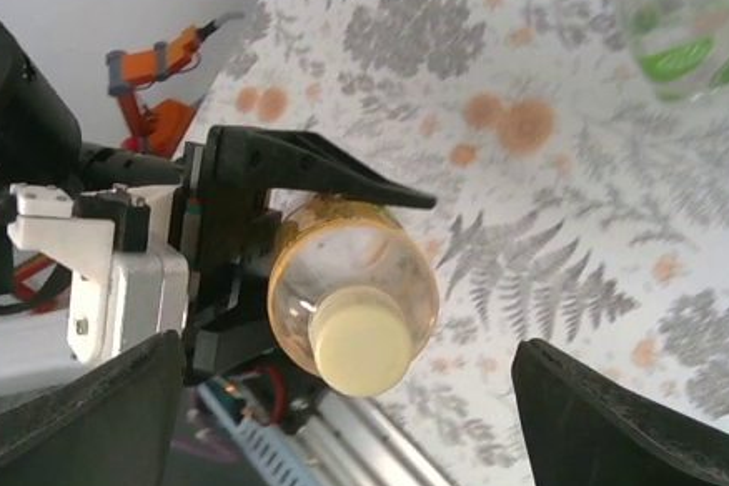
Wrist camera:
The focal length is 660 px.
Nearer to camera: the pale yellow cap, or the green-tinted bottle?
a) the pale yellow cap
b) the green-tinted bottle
a)
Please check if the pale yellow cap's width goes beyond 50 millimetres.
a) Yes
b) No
b)
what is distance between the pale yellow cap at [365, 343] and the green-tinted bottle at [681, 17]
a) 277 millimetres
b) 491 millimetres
a)
